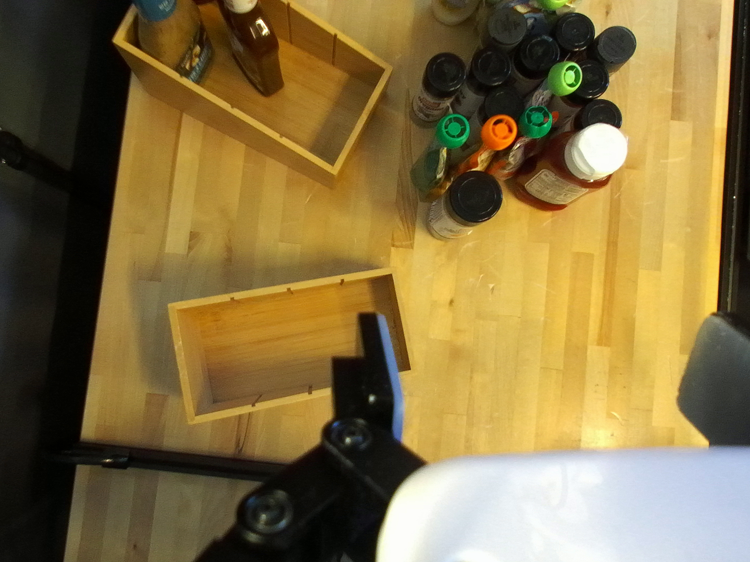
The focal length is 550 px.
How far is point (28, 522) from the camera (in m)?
0.83
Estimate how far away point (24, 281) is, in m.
0.78
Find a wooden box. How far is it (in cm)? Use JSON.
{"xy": [260, 338], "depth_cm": 67.0}
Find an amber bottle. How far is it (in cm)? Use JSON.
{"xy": [253, 36], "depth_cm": 56.8}
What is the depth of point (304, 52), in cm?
69.4
